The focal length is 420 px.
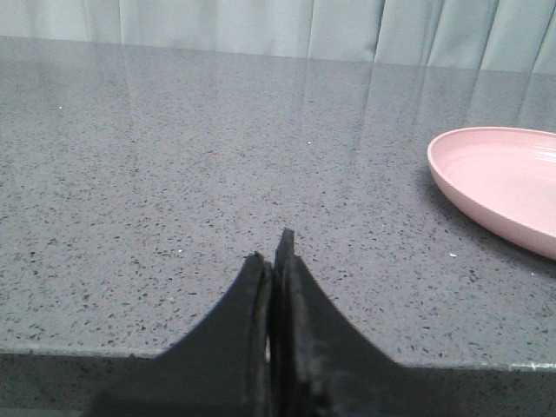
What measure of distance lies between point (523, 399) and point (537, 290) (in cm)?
5.9

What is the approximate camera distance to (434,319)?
20.0 centimetres

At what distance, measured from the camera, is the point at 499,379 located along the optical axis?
0.182 metres

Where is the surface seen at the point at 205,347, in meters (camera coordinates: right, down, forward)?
(-0.012, 0.026, 0.071)

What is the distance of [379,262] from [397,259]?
12 millimetres

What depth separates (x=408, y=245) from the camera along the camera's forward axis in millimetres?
251

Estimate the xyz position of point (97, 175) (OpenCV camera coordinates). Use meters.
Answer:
(-0.129, -0.010, 0.305)

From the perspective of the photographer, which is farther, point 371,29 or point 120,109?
point 371,29

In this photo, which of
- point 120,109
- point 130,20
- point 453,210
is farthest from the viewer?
point 130,20

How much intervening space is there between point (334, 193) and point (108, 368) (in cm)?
18.2

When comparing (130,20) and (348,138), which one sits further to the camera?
(130,20)

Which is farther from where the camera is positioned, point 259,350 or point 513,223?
point 513,223

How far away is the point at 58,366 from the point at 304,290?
0.132 metres

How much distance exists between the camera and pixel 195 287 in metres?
0.208

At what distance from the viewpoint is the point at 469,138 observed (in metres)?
0.366

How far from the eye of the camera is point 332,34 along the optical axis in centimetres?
72.4

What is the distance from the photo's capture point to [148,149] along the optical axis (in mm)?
349

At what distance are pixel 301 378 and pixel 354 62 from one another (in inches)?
27.91

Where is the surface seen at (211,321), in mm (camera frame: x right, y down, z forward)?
(-13, 25, 81)

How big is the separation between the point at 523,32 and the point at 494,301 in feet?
2.249

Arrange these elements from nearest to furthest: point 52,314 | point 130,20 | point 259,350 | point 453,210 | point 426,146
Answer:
point 259,350, point 52,314, point 453,210, point 426,146, point 130,20

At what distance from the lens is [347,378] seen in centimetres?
6.1

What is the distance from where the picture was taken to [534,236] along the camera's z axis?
22.9 cm
